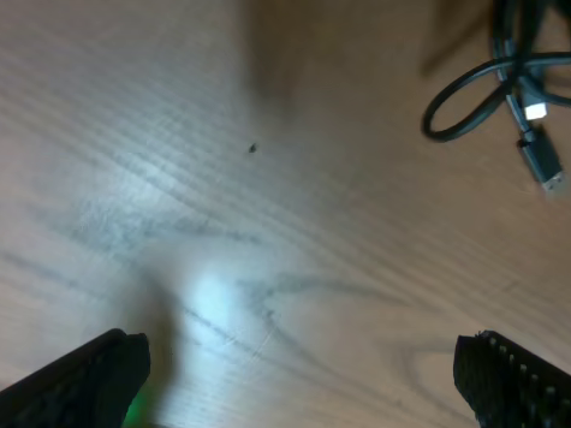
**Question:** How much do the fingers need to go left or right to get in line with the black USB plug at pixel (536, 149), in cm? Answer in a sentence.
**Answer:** The sideways correction needed to align the end effector with the black USB plug at pixel (536, 149) is 13 cm to the right.

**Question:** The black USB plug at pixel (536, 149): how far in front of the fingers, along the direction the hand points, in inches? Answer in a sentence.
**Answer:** The approach-axis offset between the TCP and the black USB plug at pixel (536, 149) is 5 in.

